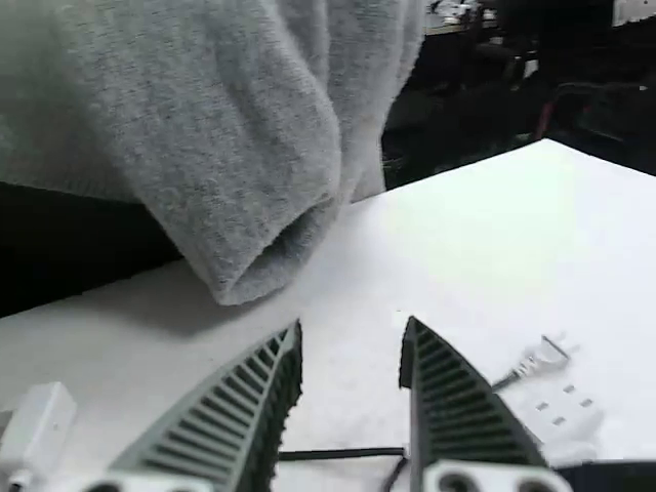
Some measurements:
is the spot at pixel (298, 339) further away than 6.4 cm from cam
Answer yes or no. Yes
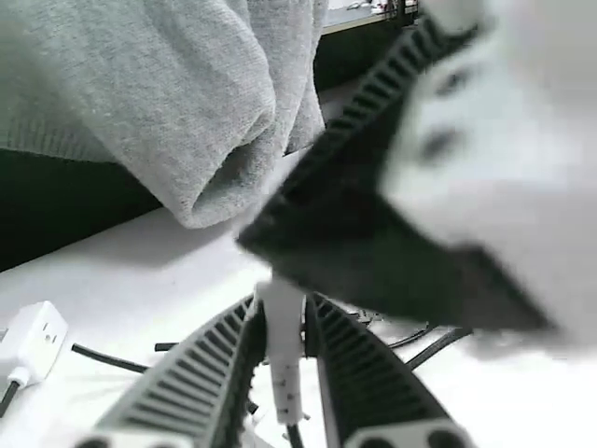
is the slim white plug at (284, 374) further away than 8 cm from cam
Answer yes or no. Yes
